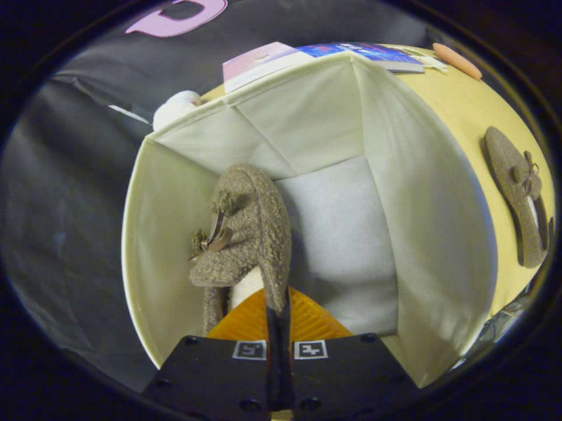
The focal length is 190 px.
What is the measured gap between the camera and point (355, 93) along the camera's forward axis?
0.118m

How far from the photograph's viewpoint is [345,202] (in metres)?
0.206

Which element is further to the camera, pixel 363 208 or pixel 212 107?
pixel 363 208

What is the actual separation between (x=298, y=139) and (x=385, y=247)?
0.503 ft

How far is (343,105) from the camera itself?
132 mm

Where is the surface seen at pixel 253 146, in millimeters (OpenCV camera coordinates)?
(-26, -71, 175)

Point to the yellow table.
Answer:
(462, 117)

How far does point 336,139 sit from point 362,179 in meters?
0.060

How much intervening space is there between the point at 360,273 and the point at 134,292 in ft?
0.720

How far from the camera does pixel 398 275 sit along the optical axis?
0.526 ft

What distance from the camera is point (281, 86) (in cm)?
10.8

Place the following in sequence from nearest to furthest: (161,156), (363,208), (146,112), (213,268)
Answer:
(213,268) → (161,156) → (363,208) → (146,112)

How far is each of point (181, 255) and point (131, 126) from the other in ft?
2.414

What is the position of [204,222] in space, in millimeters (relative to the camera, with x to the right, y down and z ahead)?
(-84, 14, 198)

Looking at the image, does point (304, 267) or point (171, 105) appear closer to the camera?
point (304, 267)

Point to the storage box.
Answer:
(427, 234)

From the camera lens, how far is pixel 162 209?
0.155m

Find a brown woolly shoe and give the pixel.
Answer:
(246, 228)

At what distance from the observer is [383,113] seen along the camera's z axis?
0.102 m

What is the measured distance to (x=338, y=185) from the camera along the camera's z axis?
0.213 meters
